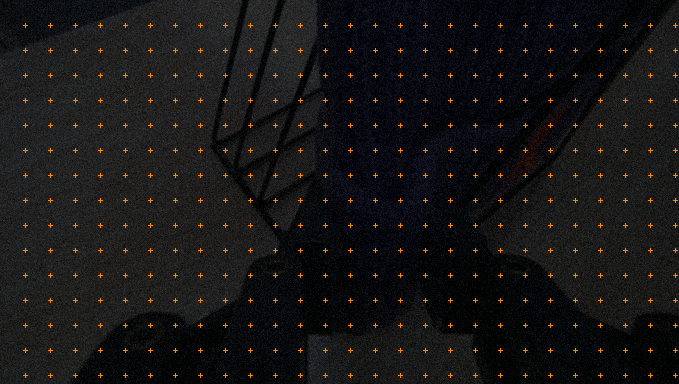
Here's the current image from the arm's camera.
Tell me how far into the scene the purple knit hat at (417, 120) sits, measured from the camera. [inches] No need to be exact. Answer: 3 in
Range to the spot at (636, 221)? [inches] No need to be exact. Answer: 9 in
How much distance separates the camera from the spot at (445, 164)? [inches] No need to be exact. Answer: 4 in
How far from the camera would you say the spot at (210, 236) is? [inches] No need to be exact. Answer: 8 in
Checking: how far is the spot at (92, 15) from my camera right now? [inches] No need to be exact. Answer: 49 in
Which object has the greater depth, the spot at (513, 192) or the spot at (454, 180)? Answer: the spot at (513, 192)
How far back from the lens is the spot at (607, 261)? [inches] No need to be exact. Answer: 8 in
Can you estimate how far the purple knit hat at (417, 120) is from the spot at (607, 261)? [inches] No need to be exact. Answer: 8 in
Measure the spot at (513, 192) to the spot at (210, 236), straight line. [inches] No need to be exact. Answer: 8 in
